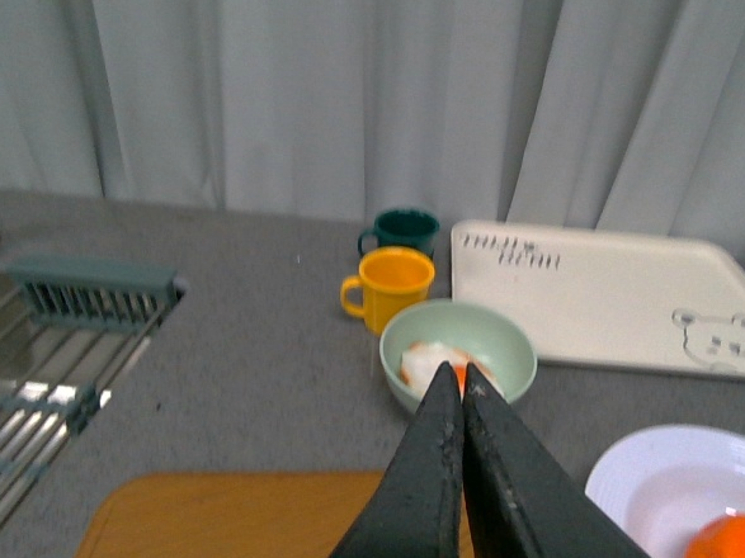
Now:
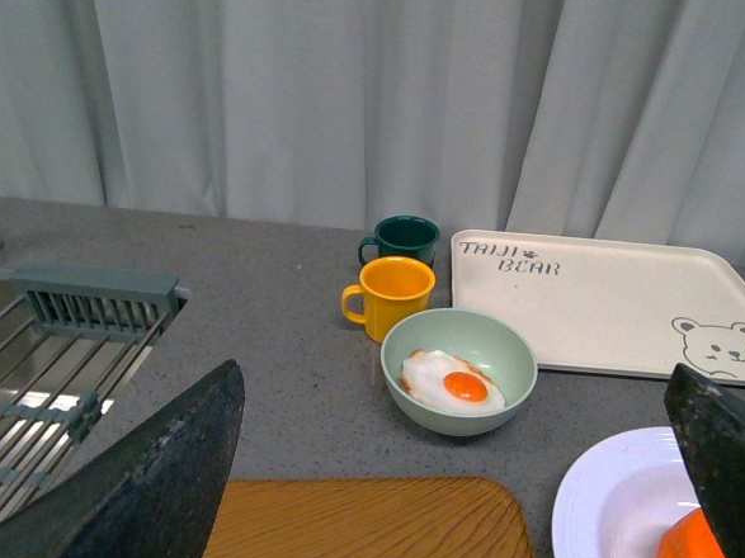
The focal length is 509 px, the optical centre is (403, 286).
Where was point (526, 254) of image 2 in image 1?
[526, 246]
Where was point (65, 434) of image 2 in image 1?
[63, 425]
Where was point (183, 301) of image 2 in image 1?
[181, 293]
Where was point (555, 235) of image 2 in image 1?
[556, 227]
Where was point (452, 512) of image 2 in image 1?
hidden
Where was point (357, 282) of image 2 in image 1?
[356, 274]
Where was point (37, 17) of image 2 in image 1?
[32, 5]
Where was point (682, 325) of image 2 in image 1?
[682, 318]
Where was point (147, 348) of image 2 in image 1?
[146, 340]
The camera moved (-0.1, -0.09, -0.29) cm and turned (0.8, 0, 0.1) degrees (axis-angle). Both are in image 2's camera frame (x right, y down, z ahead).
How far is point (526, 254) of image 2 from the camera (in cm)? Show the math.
Same point in image 1: (526, 246)
Lens distortion: small
Corrected for the turn = (526, 246) rotated by (-0.8, 0, -0.1) degrees = (526, 253)
Shift in y = 253 - 254 = -1 px, too small to triangulate
Estimated depth ≈ 70.9 cm
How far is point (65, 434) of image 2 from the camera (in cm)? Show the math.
Same point in image 1: (63, 425)
Lens distortion: small
Corrected for the turn = (63, 425) rotated by (-0.8, 0, -0.1) degrees = (62, 433)
Shift in x = 62 - 65 = -3 px, too small to triangulate
Estimated depth ≈ 48.9 cm
